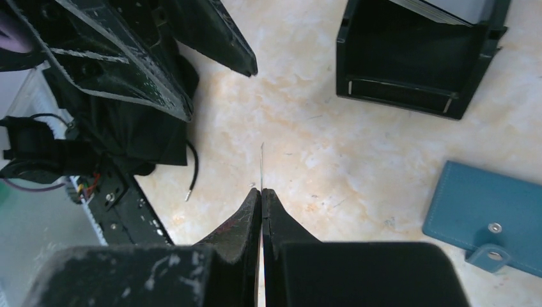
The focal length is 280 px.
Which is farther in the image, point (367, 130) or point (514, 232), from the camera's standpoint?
point (367, 130)

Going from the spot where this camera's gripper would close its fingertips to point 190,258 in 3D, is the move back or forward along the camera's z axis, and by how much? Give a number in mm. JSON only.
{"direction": "back", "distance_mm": 116}

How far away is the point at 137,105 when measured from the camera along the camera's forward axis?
1.192 ft

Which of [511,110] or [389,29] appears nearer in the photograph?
[511,110]

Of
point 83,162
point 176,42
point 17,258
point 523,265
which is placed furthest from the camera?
point 17,258

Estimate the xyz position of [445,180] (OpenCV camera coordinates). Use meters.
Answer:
(0.165, 0.023, 0.260)

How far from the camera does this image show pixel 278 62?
36.2cm

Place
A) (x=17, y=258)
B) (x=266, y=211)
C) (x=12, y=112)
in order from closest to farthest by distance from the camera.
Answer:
(x=266, y=211) < (x=17, y=258) < (x=12, y=112)

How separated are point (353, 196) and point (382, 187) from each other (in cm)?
3.4

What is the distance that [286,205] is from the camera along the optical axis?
1.143ft

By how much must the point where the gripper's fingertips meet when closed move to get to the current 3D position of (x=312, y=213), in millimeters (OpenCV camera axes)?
(54, 50, 185)

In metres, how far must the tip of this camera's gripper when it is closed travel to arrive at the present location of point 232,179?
0.240

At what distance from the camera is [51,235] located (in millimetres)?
545

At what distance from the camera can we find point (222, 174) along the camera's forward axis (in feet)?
1.284

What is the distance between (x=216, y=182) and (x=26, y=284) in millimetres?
516

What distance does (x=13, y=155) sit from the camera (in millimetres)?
361

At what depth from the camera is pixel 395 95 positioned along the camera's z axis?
0.873 feet

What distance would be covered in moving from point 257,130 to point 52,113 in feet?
1.598

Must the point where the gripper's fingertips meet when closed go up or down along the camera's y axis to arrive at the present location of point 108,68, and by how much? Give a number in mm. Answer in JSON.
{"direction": "up", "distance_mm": 67}

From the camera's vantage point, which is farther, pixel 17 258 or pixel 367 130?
pixel 17 258

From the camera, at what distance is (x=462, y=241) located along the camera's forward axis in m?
0.252

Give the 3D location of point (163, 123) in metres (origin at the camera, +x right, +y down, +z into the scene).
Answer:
(-0.149, -0.044, 0.380)

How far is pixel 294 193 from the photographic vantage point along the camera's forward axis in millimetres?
344

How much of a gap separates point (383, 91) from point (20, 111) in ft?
2.547

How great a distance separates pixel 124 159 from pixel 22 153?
0.417 feet

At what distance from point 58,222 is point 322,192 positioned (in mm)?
531

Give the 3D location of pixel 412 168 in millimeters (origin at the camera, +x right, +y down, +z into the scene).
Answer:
(149, 14, 290)
